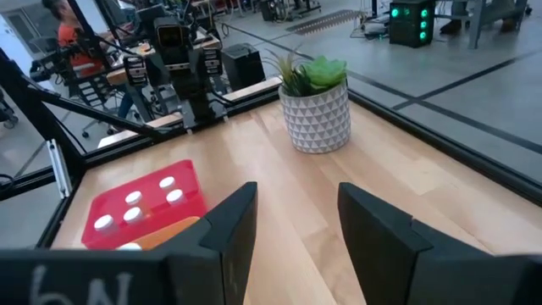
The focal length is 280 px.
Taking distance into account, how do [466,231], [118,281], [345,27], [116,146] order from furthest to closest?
[345,27], [116,146], [466,231], [118,281]

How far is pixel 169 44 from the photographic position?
0.53 m

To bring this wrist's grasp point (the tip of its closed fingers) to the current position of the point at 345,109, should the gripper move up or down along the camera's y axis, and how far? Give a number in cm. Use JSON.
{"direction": "up", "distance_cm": 10.0}

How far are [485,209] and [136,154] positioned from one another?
0.77 metres

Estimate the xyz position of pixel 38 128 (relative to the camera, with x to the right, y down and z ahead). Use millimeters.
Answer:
(-567, -57, 662)

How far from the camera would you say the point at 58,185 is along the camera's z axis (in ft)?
2.13

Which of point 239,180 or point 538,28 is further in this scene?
point 538,28

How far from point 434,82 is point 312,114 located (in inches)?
111.81

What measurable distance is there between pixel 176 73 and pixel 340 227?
42.3cm

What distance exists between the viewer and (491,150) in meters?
1.79

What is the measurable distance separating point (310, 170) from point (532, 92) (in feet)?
8.96

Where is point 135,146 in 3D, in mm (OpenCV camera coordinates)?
(-380, -15, 769)

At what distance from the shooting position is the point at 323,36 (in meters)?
5.12

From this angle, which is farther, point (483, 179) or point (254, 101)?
point (254, 101)

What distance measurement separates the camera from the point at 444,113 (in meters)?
2.26

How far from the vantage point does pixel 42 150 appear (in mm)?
3285

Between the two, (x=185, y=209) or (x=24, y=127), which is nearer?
(x=185, y=209)

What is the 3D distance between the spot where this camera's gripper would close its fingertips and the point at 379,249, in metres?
0.04

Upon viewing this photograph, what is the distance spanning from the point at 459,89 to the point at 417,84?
393 millimetres

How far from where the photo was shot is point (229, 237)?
67 mm

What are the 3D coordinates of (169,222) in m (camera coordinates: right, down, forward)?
(-0.155, 0.110, 0.422)

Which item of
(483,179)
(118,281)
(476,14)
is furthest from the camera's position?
(476,14)

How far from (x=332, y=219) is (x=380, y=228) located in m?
0.35

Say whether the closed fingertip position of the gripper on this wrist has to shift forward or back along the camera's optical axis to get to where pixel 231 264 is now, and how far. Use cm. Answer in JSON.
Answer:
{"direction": "back", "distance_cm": 3.8}

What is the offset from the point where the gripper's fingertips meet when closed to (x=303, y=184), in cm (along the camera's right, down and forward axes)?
(5.1, 4.1, 38.4)

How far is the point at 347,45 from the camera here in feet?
14.77

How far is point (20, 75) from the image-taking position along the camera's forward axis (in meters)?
0.61
